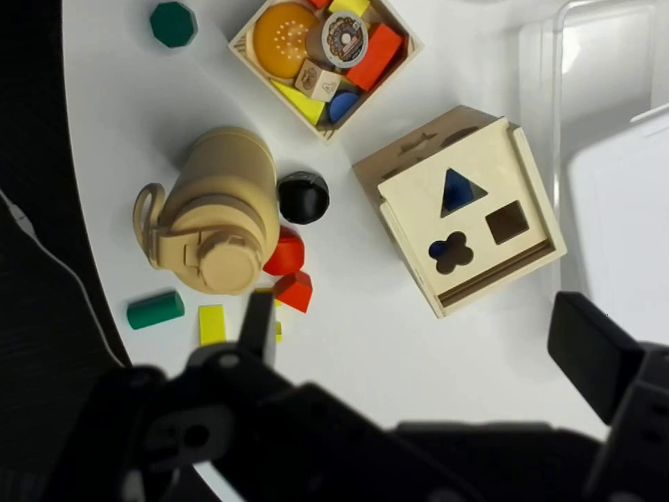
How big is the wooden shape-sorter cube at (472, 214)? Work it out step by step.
Physical size ≈ 18.7 cm
Edges: (423, 125), (509, 280)
Size in the image = sqrt((509 - 423)^2 + (280 - 125)^2) = 177 px
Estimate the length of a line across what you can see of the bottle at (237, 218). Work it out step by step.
Physical size ≈ 8.8 cm
Edges: (175, 183), (277, 241)
Size in the image = sqrt((277 - 175)^2 + (241 - 183)^2) = 117 px
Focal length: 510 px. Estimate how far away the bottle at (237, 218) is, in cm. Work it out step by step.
Depth = focal length * physical size / size in the image = 510 * 8.8 / 117 = 38.4 cm
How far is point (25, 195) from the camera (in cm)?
117.0
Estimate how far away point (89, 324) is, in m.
1.329
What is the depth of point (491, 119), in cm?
46.7
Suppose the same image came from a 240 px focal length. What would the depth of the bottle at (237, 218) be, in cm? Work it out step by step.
Depth = focal length * physical size / size in the image = 240 * 8.8 / 117 = 18.1 cm
